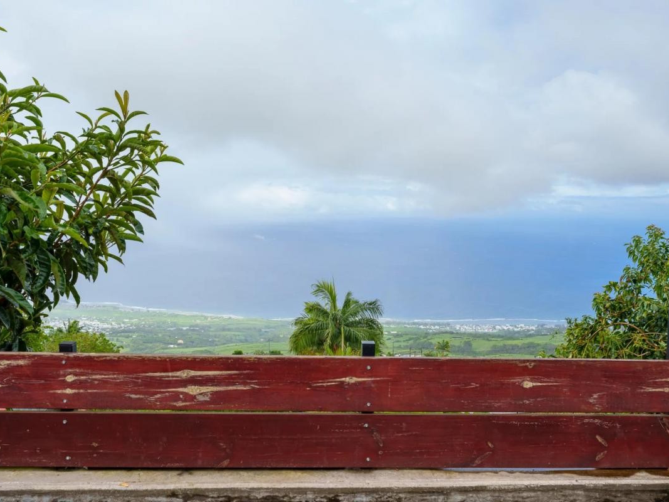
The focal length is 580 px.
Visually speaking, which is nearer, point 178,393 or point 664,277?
point 178,393

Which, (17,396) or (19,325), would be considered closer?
(17,396)

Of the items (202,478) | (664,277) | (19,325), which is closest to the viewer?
(202,478)

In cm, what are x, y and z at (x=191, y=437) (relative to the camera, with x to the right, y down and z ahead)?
(-60, 78, 244)

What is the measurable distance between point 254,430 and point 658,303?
5283 mm

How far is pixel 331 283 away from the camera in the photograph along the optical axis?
544 inches

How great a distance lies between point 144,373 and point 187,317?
4641 cm

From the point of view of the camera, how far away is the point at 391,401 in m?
2.41

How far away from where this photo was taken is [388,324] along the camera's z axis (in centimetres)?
2239

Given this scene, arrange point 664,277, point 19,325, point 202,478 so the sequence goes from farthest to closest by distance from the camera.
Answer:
1. point 664,277
2. point 19,325
3. point 202,478

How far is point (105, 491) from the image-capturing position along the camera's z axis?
7.60ft

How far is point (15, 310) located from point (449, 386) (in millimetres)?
2400

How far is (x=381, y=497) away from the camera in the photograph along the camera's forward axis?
2.33m

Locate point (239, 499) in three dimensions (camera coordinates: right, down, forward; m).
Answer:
(-0.38, 1.00, 2.32)

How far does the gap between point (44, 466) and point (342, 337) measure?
10.7m

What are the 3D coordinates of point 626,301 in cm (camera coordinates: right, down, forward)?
(343, 59, 668)

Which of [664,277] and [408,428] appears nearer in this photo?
[408,428]

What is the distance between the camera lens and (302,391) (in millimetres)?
2414

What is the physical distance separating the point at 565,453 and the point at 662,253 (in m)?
5.17

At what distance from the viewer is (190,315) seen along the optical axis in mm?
50543

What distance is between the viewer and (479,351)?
13.6m

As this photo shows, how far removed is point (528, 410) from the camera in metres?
2.44

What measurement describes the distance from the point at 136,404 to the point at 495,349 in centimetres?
1307
